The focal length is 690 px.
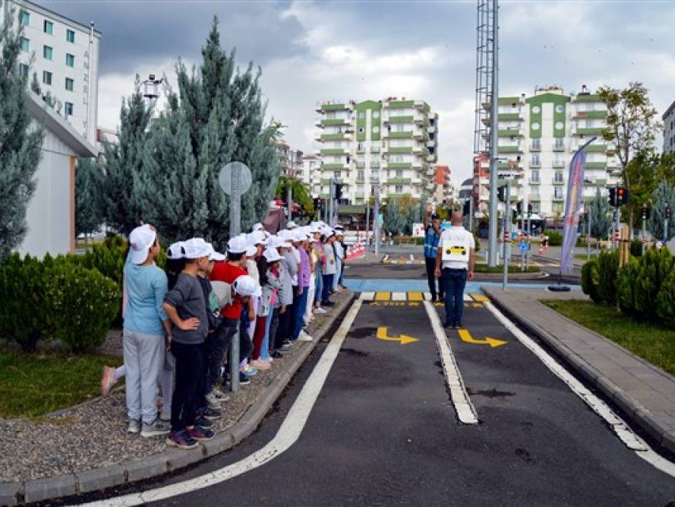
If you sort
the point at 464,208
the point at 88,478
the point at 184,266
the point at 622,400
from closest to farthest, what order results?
the point at 88,478
the point at 184,266
the point at 622,400
the point at 464,208

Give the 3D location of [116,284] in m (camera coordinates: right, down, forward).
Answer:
(-2.94, 0.41, 9.28)

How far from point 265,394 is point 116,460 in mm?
2221

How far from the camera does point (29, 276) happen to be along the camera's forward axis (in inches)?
349

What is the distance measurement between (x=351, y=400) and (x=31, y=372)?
3.88m

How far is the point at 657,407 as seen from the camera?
6.77 meters

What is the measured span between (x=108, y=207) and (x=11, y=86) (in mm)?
10295

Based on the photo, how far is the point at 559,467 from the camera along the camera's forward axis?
5342 millimetres

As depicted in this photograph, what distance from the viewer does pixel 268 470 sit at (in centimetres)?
522

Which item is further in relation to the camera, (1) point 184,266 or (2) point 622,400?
(2) point 622,400

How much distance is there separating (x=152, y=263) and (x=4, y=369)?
3585 millimetres

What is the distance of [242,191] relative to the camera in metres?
7.93

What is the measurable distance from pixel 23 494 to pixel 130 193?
1301 centimetres

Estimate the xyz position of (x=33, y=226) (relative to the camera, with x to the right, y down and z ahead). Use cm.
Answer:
(-633, -57, 1451)

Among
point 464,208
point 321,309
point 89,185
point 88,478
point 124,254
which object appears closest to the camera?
point 88,478

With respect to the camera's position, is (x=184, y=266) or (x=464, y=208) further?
(x=464, y=208)

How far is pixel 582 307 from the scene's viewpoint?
15.5 metres

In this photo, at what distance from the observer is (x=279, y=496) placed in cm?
471

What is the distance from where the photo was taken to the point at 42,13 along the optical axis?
6435 centimetres

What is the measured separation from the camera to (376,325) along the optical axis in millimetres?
13087

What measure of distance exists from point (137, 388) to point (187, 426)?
601 millimetres

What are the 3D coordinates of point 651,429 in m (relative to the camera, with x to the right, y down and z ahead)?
(2.83, 1.58, 6.24)

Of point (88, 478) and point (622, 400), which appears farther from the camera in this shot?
point (622, 400)
